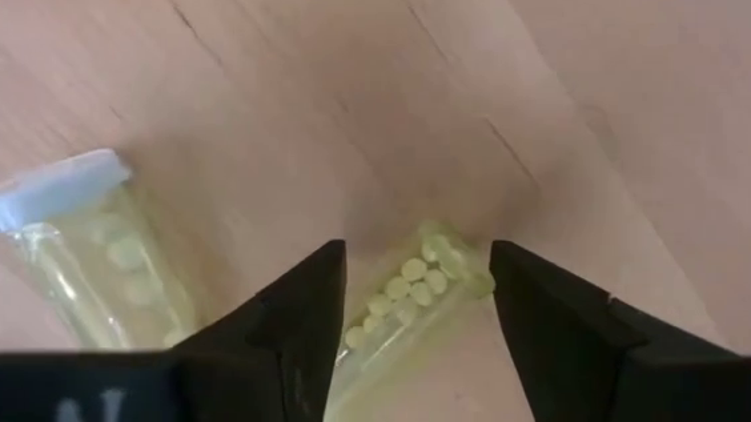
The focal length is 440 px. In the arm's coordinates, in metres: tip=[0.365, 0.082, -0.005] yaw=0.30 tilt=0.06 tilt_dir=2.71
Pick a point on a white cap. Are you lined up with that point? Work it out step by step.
White cap: at (53, 189)
Where the gripper would land: (426, 255)
Gap right in the image ≈ -0.078 m
Gap up in the image ≈ 0.022 m
Image right, in the arm's axes = (cos(yaw), sin(yaw)) = (cos(0.30), sin(0.30)) = (0.955, 0.296)
Image up, in the arm's axes = (-sin(yaw), cos(yaw)) = (-0.296, 0.955)
Move = gap right · image right + gap up · image up = -0.078 · (0.955, 0.296) + 0.022 · (-0.296, 0.955) = (-0.081, -0.002) m
New position = tip + move = (0.365, 0.082) + (-0.081, -0.002) = (0.284, 0.080) m
Distance to move = √((-0.081)² + (-0.002)²) = 0.081 m
Lined up (within 0.02 m)? 0.081 ≥ 0.02, so no
